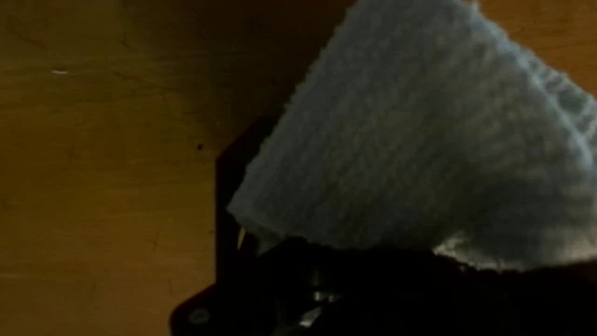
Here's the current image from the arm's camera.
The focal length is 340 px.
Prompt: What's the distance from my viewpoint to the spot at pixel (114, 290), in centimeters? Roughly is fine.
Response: 27 cm

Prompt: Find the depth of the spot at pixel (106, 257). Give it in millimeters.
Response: 263 mm

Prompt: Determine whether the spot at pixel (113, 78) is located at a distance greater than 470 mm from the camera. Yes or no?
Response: no

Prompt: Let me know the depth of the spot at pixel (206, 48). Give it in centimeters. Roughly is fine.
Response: 22 cm

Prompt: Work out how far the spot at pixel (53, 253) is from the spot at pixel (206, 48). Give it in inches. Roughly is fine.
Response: 8 in

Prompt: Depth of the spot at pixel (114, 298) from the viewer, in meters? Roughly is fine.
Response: 0.27 m

